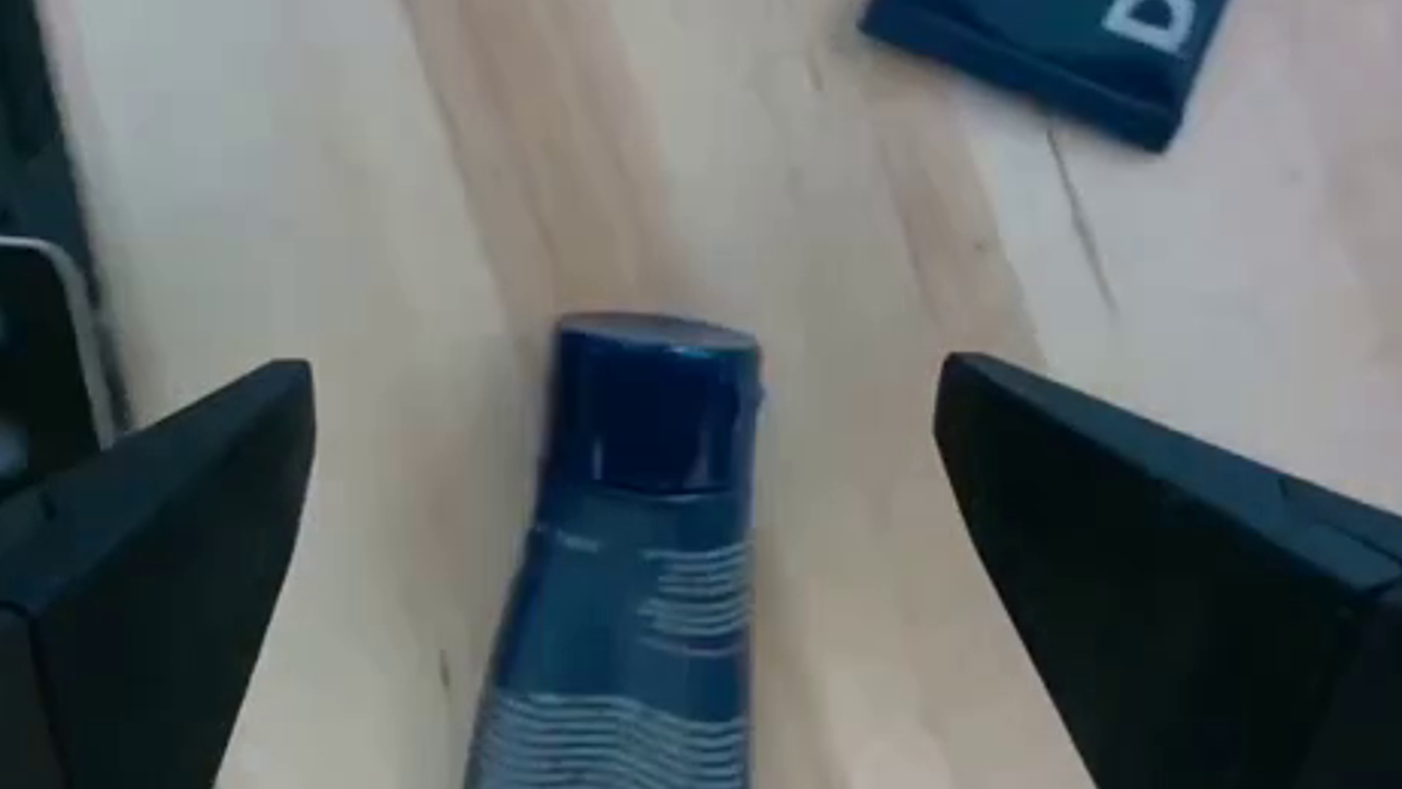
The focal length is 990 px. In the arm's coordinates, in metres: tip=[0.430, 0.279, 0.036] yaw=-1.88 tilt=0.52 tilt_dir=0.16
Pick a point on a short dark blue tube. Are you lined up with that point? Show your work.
Short dark blue tube: pixel (623, 538)
Going straight down, the gripper lands at: (669, 412)
Error right in the picture ≈ -0.006 m
Error up in the picture ≈ -0.015 m
Picture right, in the arm's axes = (cos(yaw), sin(yaw)) = (cos(-1.88), sin(-1.88)) = (-0.304, -0.953)
Picture up, in the arm's axes = (-sin(yaw), cos(yaw)) = (0.953, -0.304)
Move = error right × picture right + error up × picture up = -0.006 × (-0.304, -0.953) + (-0.015) × (0.953, -0.304) = (-0.012, 0.010) m
Target = tip + move = (0.430, 0.279) + (-0.012, 0.010) = (0.418, 0.289) m
Length of the move = √((-0.012)² + 0.010²) = 0.016 m
Lined up (within 0.02 m)? 0.016 < 0.02, so yes
